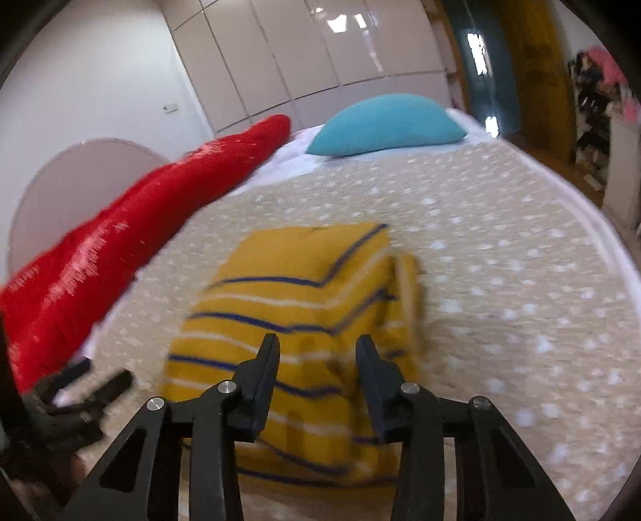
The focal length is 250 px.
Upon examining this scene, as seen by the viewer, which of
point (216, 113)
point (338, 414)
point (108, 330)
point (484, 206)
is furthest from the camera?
point (216, 113)

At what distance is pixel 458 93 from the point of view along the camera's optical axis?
1571 millimetres

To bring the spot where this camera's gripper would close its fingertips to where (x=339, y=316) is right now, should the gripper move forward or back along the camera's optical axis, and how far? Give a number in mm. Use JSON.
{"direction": "forward", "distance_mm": 44}

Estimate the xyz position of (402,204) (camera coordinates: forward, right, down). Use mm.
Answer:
(361, 136, -111)

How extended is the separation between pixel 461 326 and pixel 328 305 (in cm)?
12.4

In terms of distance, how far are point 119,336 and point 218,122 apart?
2281 millimetres

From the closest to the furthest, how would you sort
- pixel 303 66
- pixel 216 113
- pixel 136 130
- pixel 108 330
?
pixel 108 330
pixel 136 130
pixel 303 66
pixel 216 113

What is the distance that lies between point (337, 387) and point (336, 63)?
6.916 feet

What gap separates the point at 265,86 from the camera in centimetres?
160.6

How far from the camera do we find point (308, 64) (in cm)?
141.8

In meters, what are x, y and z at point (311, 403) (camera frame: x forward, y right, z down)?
(0.131, -0.003, 0.075)

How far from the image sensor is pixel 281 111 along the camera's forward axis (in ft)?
5.800

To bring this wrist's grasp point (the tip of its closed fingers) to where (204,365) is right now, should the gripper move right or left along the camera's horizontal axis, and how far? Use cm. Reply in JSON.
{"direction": "left", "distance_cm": 9.1}

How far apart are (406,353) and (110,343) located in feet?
1.715

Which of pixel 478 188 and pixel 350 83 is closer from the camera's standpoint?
pixel 478 188

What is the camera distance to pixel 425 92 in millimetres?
1384

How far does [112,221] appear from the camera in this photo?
1.609 feet

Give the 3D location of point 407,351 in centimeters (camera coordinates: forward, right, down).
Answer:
(16.2, 6.5, 5.4)

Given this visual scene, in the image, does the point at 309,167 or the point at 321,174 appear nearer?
the point at 321,174

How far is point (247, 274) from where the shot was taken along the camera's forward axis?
9.27 inches

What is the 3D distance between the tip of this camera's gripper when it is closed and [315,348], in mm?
28

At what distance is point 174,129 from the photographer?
1.539m

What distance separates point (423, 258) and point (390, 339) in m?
0.141

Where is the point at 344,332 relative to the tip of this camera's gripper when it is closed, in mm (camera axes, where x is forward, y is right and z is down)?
(35, 18, 2)

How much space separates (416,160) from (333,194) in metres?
0.210

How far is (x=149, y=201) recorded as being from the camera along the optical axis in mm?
546

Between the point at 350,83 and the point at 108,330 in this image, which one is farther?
the point at 350,83
